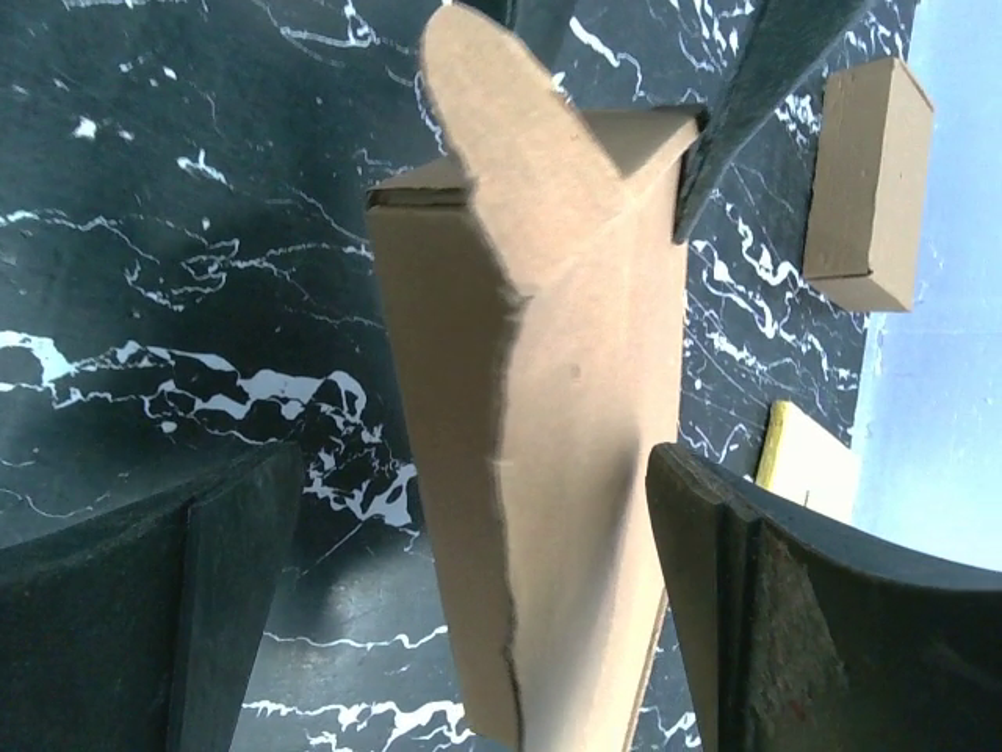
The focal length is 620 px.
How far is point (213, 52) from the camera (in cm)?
21.6
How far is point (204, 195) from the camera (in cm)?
21.6
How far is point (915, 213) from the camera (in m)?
0.507
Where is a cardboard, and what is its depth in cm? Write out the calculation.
Location: (865, 223)
Edge pixels: (855, 309), (883, 58)
Size in the image = sqrt((883 - 855)^2 + (309 - 58)^2) = 253 px
True size: about 19.6 cm
Depth = focal length * true size / size in the image = 620 * 19.6 / 253 = 48.0 cm
